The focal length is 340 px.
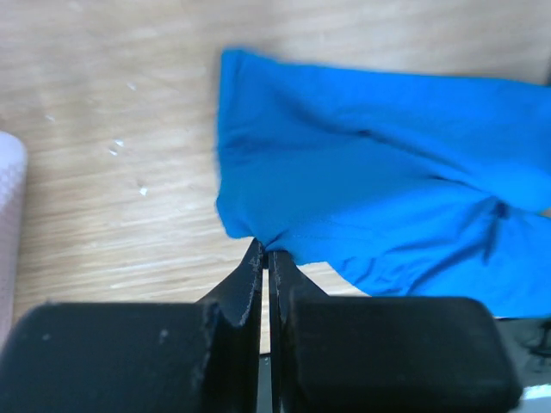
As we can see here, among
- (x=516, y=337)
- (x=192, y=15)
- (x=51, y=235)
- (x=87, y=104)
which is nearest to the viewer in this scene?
(x=192, y=15)

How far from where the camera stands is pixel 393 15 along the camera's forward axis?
0.281 m

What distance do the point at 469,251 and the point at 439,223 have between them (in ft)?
0.172

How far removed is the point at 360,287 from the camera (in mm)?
357

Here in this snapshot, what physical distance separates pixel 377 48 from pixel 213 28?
0.461ft

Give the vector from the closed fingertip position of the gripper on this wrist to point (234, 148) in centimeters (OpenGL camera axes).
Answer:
(-3.5, 7.3, -15.9)

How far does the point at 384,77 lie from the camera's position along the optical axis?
291 millimetres

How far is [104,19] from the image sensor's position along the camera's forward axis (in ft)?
0.914

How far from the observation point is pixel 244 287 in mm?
94

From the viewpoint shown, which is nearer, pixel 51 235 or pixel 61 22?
pixel 61 22

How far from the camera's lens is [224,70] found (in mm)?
283

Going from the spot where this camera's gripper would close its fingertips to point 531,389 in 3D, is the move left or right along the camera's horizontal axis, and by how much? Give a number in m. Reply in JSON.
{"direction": "right", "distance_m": 0.026}

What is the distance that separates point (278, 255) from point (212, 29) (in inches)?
9.28

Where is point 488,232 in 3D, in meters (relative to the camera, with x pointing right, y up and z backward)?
(0.218, -0.025, -0.344)

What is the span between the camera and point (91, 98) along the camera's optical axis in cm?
29.9

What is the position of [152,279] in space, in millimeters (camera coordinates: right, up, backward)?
(-132, -76, -361)

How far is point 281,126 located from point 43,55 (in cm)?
21.3

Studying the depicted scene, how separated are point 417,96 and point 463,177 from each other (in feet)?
0.281

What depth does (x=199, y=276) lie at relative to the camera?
0.360 meters

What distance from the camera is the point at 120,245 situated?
1.137ft

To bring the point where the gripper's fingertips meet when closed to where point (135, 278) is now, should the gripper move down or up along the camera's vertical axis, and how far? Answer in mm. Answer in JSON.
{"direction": "down", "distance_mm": 57}

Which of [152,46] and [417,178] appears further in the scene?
[417,178]

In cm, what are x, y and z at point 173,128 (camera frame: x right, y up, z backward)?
(-9.4, 7.3, -30.9)

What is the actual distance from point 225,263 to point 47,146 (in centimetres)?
20.2

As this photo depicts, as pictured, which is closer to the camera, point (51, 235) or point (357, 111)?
point (357, 111)

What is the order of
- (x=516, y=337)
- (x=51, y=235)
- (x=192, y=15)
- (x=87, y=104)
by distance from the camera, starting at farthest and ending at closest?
(x=516, y=337), (x=51, y=235), (x=87, y=104), (x=192, y=15)

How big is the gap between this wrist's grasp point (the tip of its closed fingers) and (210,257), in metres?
0.217
